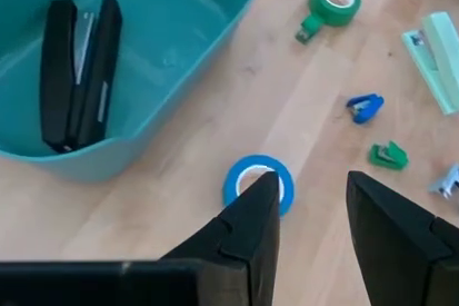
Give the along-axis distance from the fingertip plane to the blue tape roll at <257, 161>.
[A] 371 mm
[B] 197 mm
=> B
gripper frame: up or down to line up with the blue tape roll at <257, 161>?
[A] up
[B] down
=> B
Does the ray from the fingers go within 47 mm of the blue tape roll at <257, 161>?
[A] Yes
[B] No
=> B
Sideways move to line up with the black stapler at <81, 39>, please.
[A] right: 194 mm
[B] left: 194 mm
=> B
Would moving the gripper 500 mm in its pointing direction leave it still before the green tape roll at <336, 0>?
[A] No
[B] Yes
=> A
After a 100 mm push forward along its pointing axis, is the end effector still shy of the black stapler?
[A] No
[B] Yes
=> B
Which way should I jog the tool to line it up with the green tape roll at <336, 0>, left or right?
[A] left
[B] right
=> B
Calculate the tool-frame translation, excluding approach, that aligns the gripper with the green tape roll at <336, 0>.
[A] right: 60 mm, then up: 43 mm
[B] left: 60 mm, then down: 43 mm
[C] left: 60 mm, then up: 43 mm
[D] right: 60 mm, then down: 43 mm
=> A
